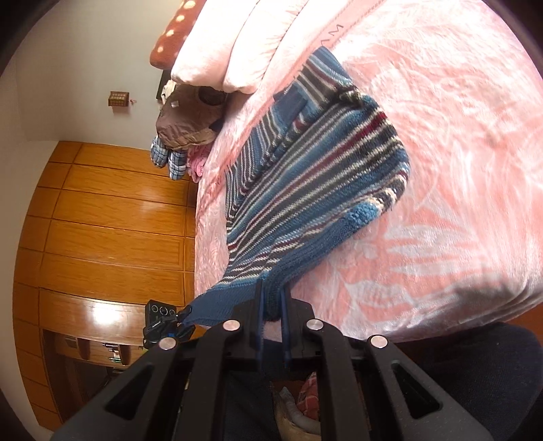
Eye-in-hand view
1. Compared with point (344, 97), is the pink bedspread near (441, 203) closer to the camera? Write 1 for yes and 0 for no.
1
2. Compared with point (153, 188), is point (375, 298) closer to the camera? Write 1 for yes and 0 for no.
1
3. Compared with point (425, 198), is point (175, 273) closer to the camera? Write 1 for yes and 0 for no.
0
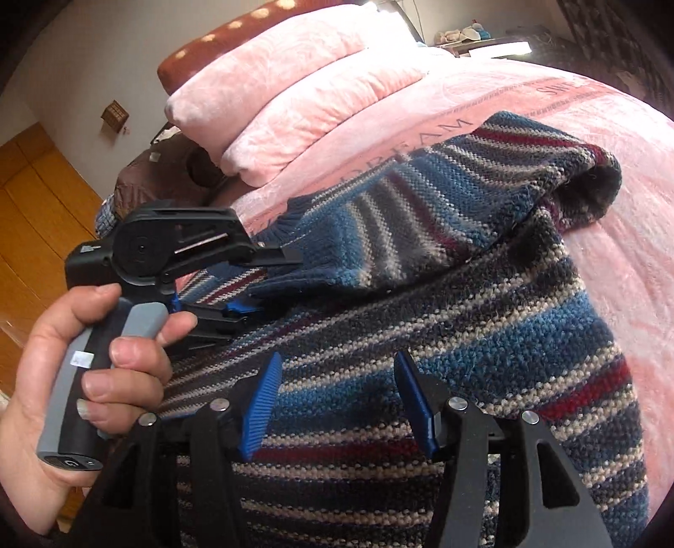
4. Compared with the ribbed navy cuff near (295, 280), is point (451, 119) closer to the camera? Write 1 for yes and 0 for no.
0
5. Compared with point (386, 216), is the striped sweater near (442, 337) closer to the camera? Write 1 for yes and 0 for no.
1
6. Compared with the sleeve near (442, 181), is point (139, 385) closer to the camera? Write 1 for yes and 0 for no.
1
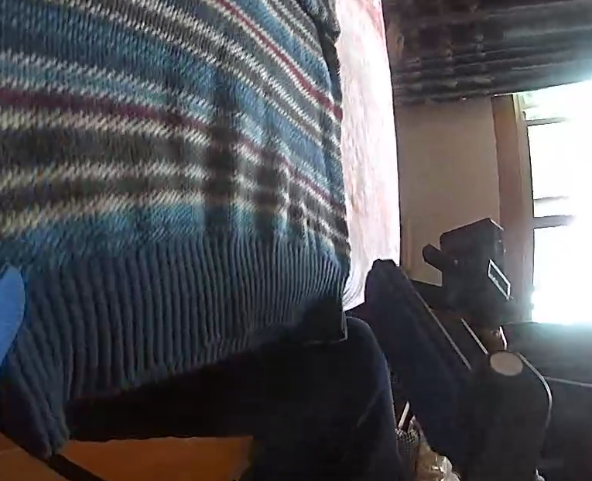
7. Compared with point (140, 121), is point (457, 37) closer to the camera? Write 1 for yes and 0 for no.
0
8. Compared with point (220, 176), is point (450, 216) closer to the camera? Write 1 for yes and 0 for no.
0
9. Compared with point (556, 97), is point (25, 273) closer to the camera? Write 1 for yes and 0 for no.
1
